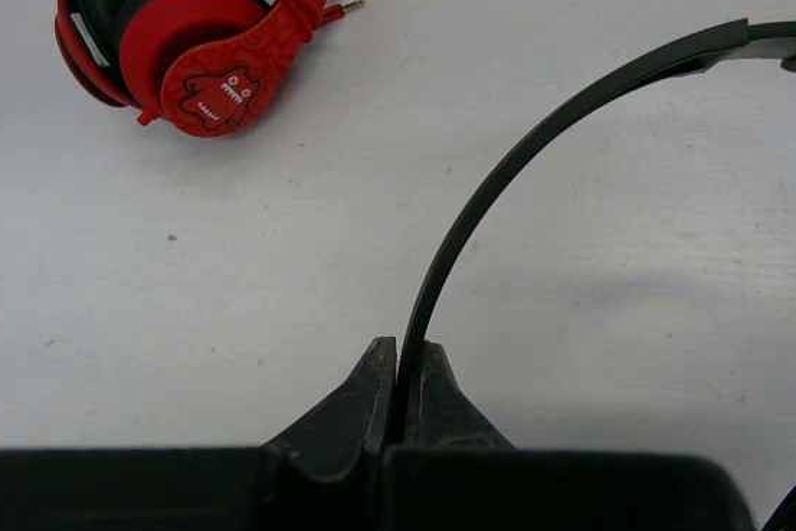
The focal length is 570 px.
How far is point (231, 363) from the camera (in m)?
0.339
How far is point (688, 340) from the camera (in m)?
0.263
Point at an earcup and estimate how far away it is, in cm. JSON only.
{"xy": [184, 9], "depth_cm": 27.7}
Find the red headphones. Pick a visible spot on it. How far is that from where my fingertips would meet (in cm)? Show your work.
Where the fingertips would meet: at (410, 355), depth: about 14.9 cm
Red headphones: at (169, 33), depth: about 27.7 cm
Ahead = object depth - fingertip depth = 27.7 - 14.9 = 12.8 cm
Right of the fingertips: about -12.5 cm
Down from the fingertips: about -14.5 cm
Distance = sqrt(ahead^2 + right^2 + down^2) = sqrt(12.8^2 + (-12.5)^2 + (-14.5)^2) = 23.0 cm
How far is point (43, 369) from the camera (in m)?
0.386
